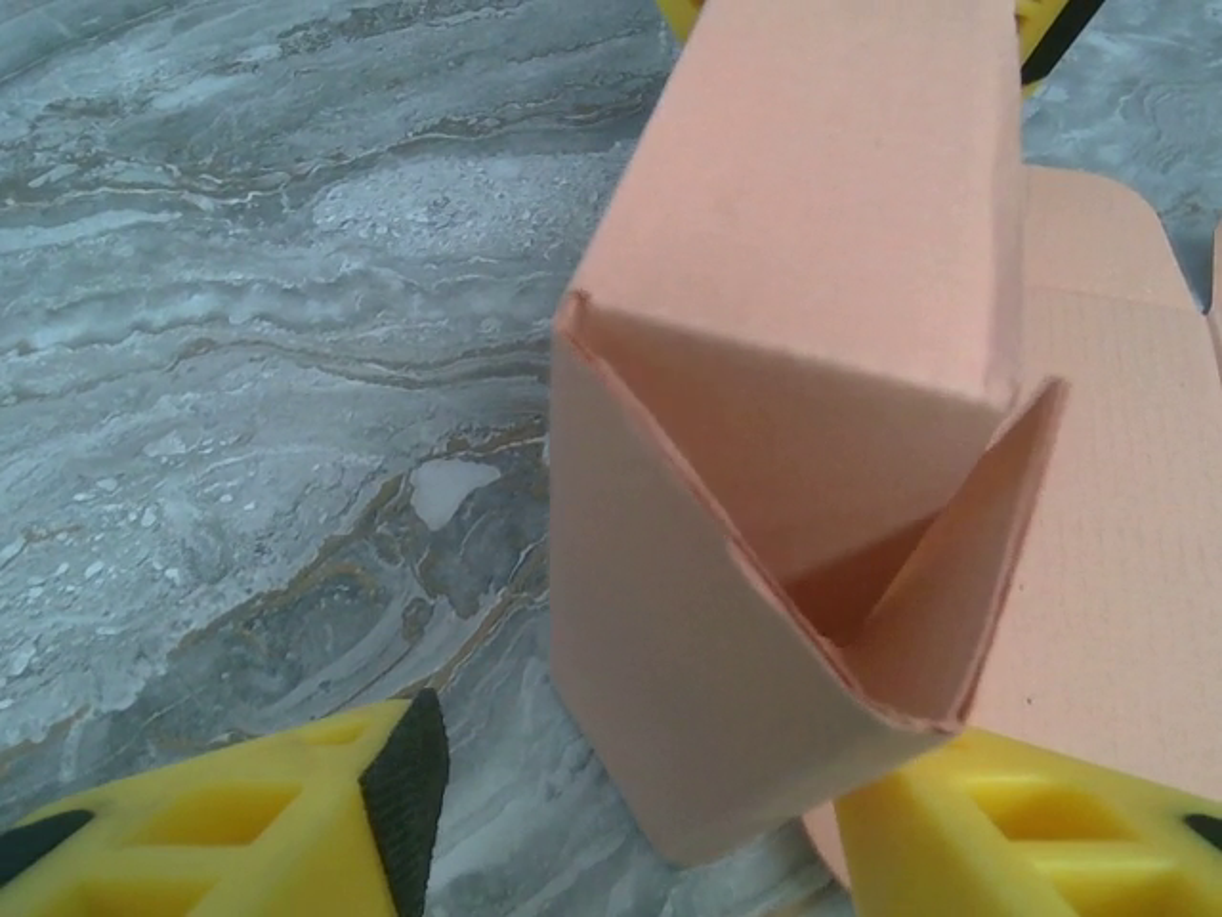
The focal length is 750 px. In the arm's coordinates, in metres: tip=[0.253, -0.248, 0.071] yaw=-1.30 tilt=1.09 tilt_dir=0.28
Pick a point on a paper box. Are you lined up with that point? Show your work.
Paper box: at (1100, 677)
Where the gripper would land, going straight down: (638, 805)
Offset right in the image ≈ 0.093 m
Offset up in the image ≈ 0.026 m
Image right, in the arm's axes = (cos(yaw), sin(yaw)) = (cos(-1.30), sin(-1.30)) = (0.267, -0.964)
Image up, in the arm's axes = (-sin(yaw), cos(yaw)) = (0.964, 0.267)
Move = offset right × image right + offset up × image up = 0.093 × (0.267, -0.964) + 0.026 × (0.964, 0.267) = (0.050, -0.083) m
New position = tip + move = (0.253, -0.248) + (0.050, -0.083) = (0.303, -0.331) m
Distance to move = √(0.050² + (-0.083)²) = 0.097 m
Lined up (within 0.02 m)? 0.097 ≥ 0.02, so no
